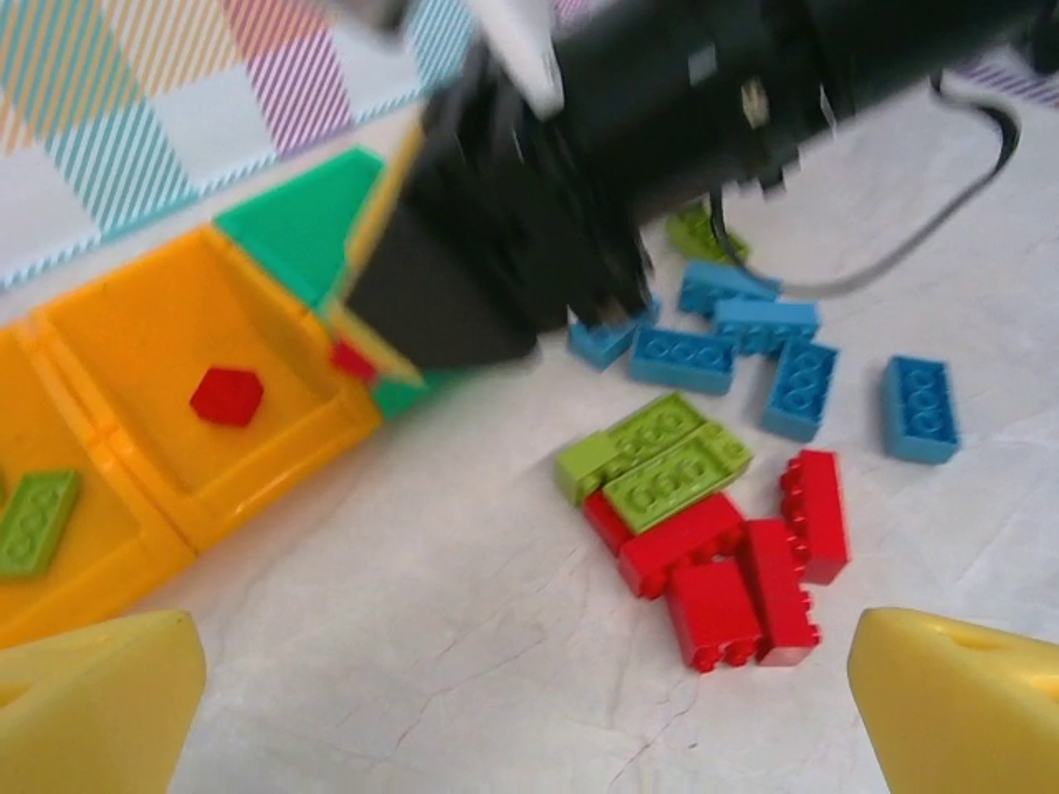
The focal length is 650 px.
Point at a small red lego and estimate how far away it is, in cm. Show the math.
Position in the image: (225, 397)
Edge pixels: (193, 392), (260, 400)
Apparent size = sqrt((260 - 193)**2 + (400 - 392)**2) = 67 px
Actual size ~ 4.0 cm
Distance = focal length * actual size / apparent size = 650 * 4.0 / 67 = 38.8 cm
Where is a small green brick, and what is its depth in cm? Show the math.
Position in the image: (583, 463)
Edge pixels: (559, 487), (613, 442)
Apparent size = sqrt((613 - 559)**2 + (487 - 442)**2) = 70 px
Actual size ~ 3.9 cm
Distance = focal length * actual size / apparent size = 650 * 3.9 / 70 = 36.2 cm
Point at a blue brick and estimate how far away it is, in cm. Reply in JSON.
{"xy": [920, 430], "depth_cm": 36.6}
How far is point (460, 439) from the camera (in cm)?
40.4
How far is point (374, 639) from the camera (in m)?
0.331
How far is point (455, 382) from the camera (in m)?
0.432
